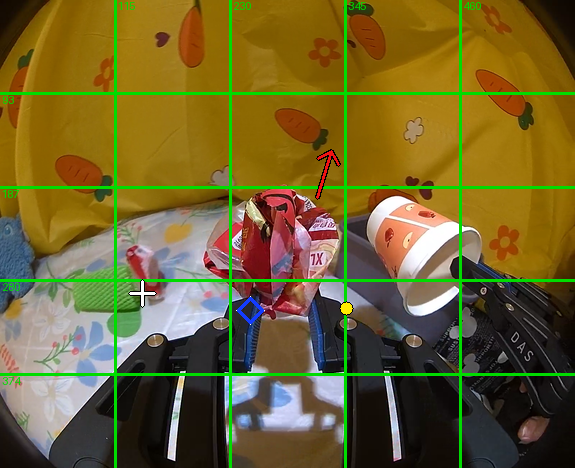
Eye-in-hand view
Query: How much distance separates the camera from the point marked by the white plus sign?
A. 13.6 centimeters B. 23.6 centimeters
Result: B
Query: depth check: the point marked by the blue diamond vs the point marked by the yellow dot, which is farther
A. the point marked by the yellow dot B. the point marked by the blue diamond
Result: A
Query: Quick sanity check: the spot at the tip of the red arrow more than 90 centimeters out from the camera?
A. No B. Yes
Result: A
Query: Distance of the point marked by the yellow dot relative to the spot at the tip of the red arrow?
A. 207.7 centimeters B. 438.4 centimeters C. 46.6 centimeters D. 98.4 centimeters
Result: C
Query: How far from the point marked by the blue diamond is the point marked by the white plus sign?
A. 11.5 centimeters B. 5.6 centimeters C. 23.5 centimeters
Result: C
